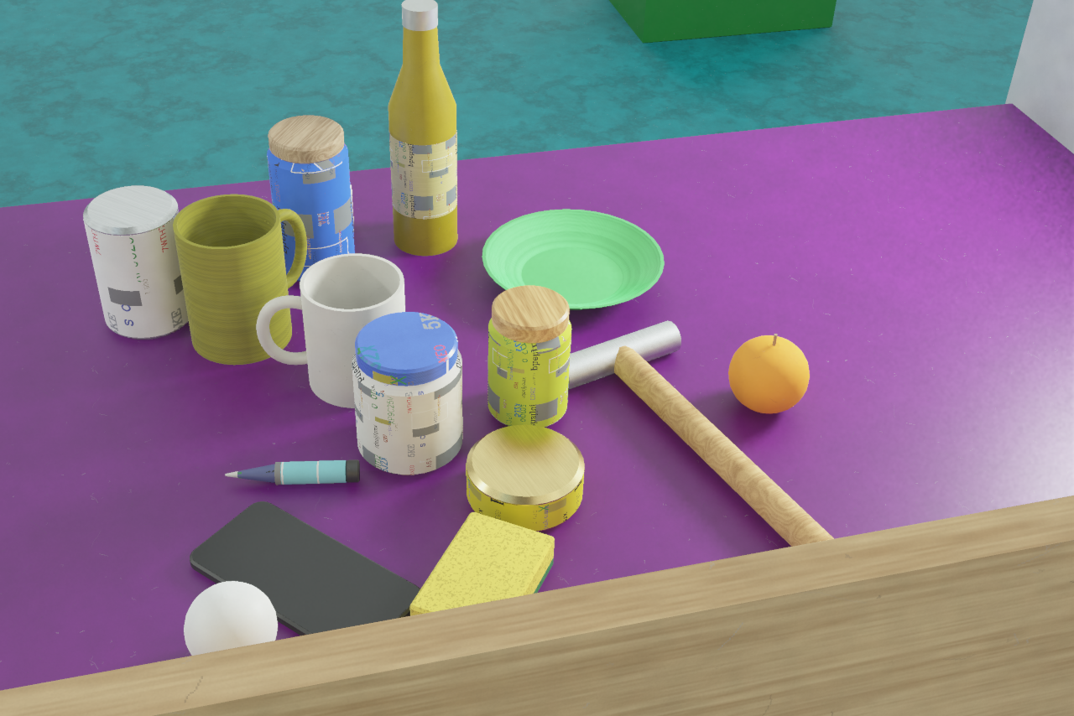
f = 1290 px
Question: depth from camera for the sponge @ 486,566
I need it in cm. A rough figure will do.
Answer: Approximately 85 cm

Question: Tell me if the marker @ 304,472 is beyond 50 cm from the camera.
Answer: Yes

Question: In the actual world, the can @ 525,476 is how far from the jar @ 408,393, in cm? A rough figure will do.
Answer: Approximately 10 cm

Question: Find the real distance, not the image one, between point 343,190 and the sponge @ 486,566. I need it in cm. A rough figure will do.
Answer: Approximately 41 cm

